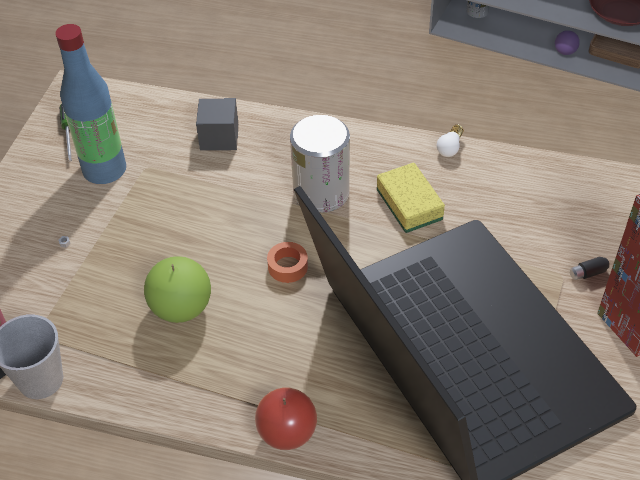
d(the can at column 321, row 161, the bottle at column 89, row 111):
0.30m
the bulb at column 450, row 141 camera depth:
1.34m
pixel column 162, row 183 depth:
1.33m
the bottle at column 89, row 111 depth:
1.24m
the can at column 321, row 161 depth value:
1.22m
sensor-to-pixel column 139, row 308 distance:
1.20m
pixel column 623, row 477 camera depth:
1.05m
